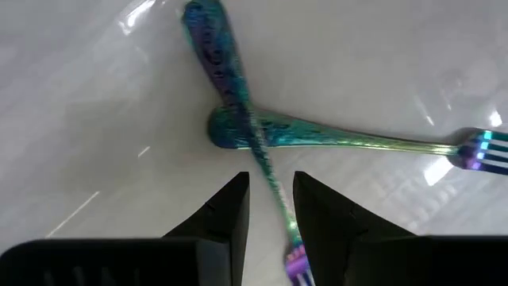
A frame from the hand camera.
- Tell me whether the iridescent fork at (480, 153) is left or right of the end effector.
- right
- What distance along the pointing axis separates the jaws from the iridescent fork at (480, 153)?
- 44 mm
